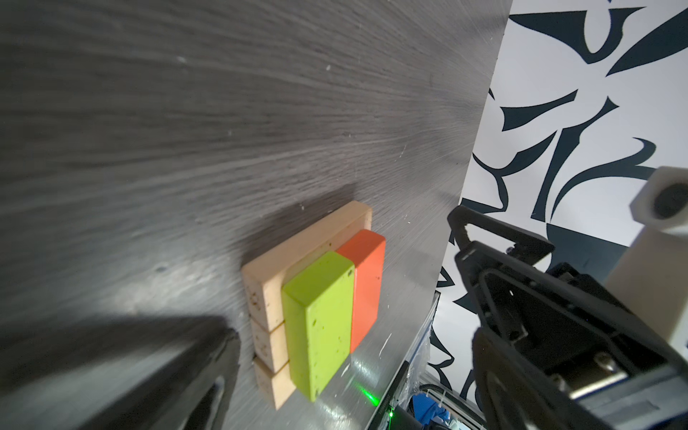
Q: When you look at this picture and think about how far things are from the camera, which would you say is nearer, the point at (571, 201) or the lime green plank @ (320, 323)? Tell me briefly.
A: I'd say the lime green plank @ (320, 323).
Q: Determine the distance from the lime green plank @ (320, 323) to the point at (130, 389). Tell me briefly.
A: They're about 0.059 metres apart.
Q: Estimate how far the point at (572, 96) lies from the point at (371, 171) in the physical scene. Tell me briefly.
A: The distance is about 0.471 metres.
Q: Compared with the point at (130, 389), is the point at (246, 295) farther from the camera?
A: Yes.
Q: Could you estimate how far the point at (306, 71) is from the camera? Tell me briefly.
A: 0.091 metres from the camera.
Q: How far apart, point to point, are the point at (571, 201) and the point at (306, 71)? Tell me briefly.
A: The distance is about 0.553 metres.
